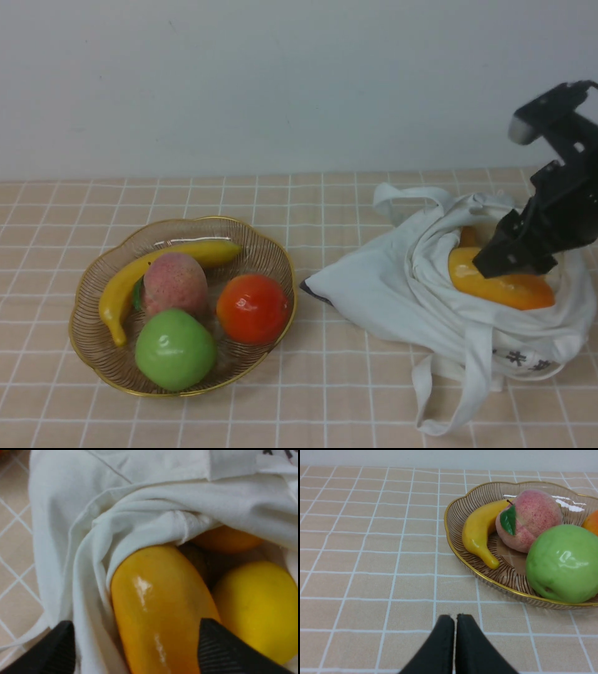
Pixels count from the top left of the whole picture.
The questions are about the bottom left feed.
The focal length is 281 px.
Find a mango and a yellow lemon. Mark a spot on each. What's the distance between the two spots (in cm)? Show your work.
Mango: at (157, 599), depth: about 16.6 cm
Yellow lemon: at (260, 608), depth: about 18.2 cm
Offset in the image plane: about 6.8 cm
Depth offset = 18.2 - 16.6 = 1.6 cm
Straight-line distance = sqrt(offset in the image plane^2 + depth offset^2) = sqrt(6.8^2 + 1.6^2) = 7.0 cm
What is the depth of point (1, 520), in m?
0.257
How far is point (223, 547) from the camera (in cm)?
20.2
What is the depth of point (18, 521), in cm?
25.6
